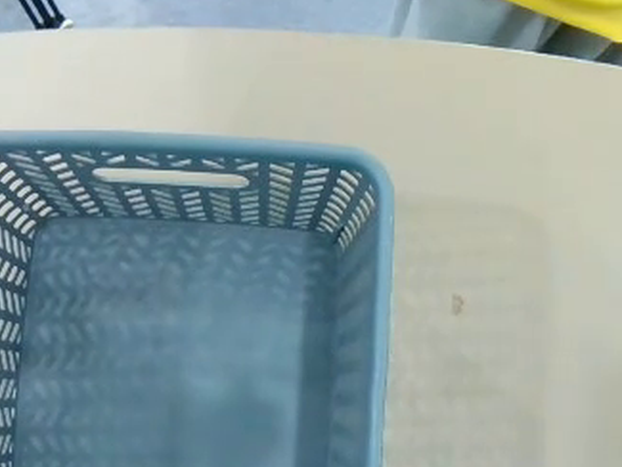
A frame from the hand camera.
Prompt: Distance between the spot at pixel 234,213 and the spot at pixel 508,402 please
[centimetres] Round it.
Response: 21

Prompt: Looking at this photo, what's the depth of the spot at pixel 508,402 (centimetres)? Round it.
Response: 43

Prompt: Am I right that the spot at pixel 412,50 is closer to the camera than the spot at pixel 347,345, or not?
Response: no

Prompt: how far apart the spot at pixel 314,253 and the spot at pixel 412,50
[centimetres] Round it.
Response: 17

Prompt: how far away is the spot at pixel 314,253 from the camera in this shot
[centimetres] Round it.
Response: 44

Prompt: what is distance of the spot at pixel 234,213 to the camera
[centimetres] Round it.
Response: 42

